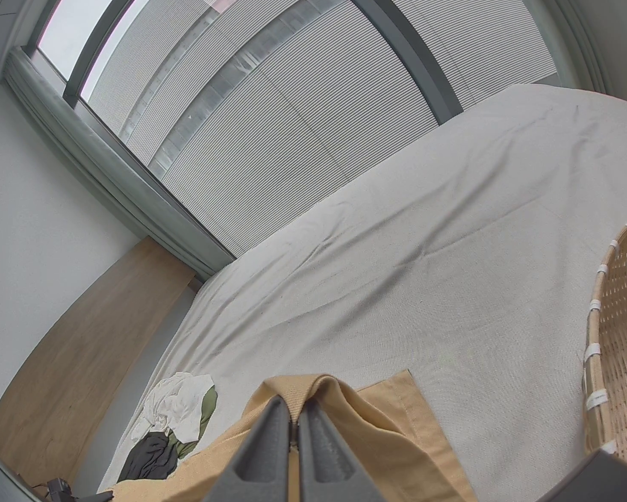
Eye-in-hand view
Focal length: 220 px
**Tell me how much more distant the surface at [416, 99] is than the surface at [421, 173]. Answer in a sentence.**
Depth difference is 303 millimeters.

**Work out how far the surface at [480, 355] is from the camera's viewpoint. Tell me briefly.**
Maybe 179 millimeters.

**How far apart are the surface at [416, 99] and the surface at [480, 355] in real space, point to point? Tell me briefly.**
1086 millimeters or so.

